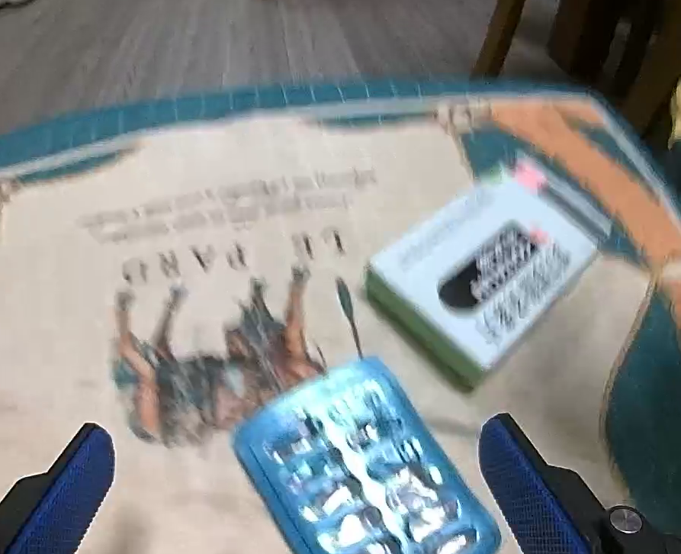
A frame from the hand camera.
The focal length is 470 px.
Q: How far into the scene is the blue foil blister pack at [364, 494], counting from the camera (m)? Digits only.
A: 0.157
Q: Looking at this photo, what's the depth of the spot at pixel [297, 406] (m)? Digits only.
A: 0.176
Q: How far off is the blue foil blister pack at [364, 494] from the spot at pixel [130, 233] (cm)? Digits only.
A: 17.5
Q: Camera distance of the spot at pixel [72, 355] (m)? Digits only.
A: 0.188
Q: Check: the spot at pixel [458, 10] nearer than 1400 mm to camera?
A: Yes.
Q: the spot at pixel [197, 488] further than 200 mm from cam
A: No.
